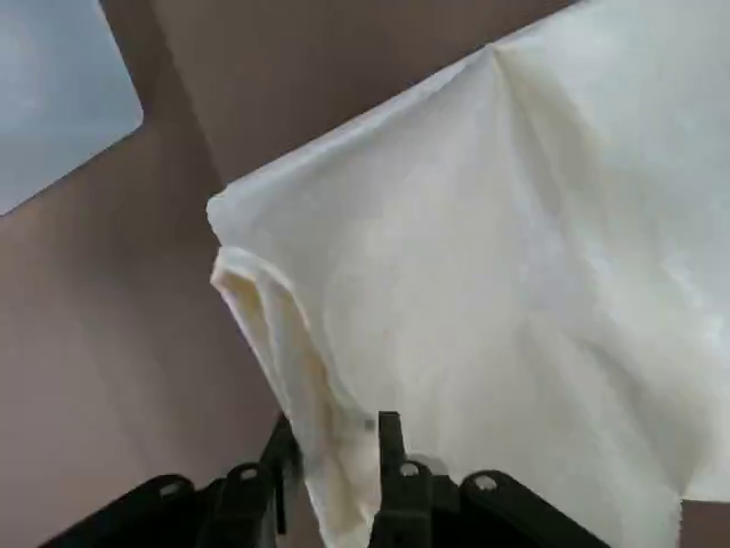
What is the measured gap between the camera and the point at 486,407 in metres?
0.247

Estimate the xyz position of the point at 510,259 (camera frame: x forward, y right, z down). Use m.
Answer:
(0.231, 0.075, -0.009)

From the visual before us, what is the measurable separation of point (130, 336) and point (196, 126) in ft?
0.648

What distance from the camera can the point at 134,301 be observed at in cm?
36.7

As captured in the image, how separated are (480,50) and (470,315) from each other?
5.29 inches

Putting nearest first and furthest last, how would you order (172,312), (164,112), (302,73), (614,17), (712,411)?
(614,17)
(712,411)
(302,73)
(164,112)
(172,312)

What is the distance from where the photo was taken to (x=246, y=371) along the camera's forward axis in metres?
0.335

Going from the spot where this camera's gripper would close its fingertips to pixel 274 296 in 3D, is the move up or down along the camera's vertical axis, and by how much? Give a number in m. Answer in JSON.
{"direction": "up", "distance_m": 0.044}

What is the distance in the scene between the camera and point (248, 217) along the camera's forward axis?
263 millimetres

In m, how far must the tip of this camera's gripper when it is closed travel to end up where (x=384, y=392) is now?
0.097

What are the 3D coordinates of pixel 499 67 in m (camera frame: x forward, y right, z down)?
(0.209, 0.063, -0.099)

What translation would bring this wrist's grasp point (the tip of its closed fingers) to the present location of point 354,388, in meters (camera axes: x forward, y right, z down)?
(0.090, 0.002, 0.008)

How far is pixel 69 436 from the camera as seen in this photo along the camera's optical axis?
0.463m

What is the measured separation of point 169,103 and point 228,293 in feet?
0.535

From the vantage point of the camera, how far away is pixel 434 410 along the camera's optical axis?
253 mm

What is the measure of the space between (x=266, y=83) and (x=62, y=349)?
0.343 m

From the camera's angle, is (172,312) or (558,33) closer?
(558,33)

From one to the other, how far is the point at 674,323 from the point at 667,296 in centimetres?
1.3

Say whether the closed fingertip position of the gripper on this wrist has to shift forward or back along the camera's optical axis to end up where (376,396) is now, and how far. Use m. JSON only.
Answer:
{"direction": "forward", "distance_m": 0.092}

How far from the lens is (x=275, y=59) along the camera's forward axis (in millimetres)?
259

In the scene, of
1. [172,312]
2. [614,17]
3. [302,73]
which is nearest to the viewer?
[614,17]

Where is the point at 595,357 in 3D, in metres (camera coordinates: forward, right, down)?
(0.221, 0.115, 0.041)

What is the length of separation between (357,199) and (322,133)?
0.046 m

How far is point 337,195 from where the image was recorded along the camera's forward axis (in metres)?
0.254

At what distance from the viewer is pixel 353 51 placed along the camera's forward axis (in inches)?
9.41

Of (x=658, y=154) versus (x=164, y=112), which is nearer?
(x=658, y=154)

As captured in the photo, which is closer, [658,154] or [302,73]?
[658,154]
